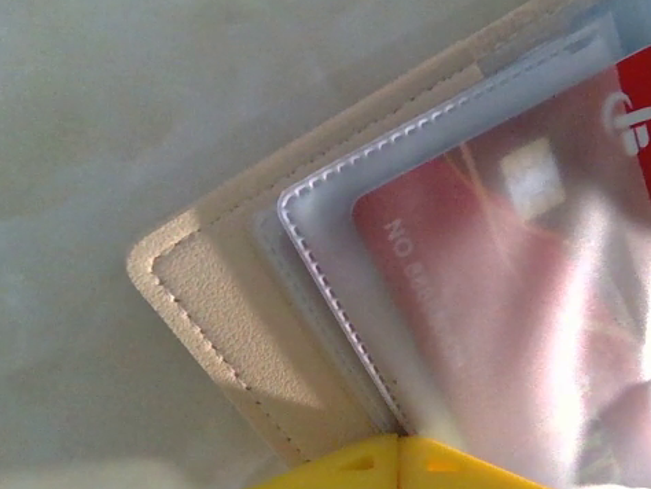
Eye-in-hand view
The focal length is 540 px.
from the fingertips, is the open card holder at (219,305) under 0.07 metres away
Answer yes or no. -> yes
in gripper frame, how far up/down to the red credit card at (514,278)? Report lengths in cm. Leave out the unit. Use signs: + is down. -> -3
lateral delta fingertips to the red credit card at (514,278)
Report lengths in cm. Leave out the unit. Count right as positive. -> 2
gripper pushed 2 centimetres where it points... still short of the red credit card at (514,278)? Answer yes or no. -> no
